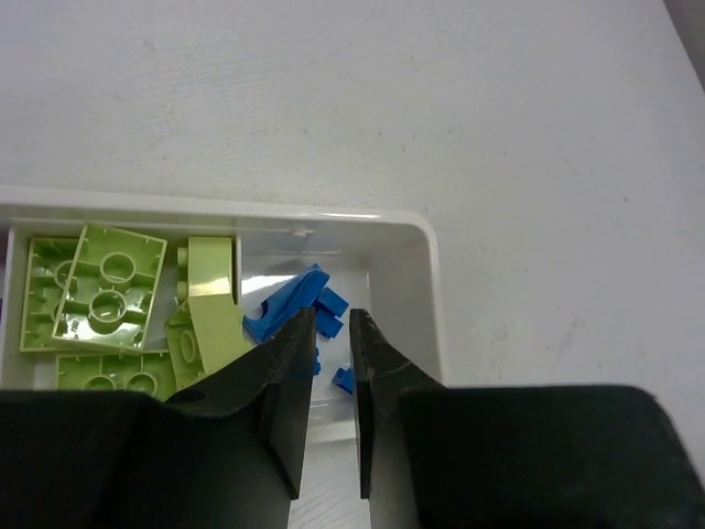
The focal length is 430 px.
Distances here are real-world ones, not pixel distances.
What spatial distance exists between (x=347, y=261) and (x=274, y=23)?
161 mm

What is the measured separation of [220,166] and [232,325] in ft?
0.355

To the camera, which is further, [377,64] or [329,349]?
[377,64]

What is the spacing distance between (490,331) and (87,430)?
10.86 inches

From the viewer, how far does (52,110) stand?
21.7 centimetres

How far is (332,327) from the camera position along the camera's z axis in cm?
23.1

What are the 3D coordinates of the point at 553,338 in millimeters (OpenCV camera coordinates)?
(139, 48, 301)

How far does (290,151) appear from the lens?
259mm

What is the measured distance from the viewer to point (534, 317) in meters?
0.299

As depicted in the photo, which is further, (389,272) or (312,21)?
(312,21)

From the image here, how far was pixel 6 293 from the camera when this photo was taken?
0.523 feet

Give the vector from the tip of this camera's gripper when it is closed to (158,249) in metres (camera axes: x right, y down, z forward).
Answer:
(-0.078, -0.025, 0.032)

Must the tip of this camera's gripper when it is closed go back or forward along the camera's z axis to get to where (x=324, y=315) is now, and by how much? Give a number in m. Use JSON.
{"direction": "forward", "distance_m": 0.080}

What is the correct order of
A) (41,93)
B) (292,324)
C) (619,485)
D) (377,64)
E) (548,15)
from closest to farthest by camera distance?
(619,485) → (292,324) → (41,93) → (377,64) → (548,15)

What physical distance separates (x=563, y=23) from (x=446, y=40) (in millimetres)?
135

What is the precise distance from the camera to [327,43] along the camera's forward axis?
0.934 feet

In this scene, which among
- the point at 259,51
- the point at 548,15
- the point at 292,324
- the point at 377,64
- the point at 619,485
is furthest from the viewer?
the point at 548,15

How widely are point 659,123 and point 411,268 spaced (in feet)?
1.117

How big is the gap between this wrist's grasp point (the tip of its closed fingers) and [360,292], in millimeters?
104

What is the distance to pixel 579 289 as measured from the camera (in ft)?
1.047

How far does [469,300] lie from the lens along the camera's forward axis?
282mm

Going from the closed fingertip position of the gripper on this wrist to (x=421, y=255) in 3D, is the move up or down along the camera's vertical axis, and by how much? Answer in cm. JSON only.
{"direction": "up", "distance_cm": 2.4}

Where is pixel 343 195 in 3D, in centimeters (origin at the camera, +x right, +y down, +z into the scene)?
(-0.7, -4.6, 26.5)

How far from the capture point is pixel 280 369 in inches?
3.58

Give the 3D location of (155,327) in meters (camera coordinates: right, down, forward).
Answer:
(-0.091, 0.026, 0.195)

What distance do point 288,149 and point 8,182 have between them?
0.141m

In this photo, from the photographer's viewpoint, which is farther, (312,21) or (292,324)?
(312,21)
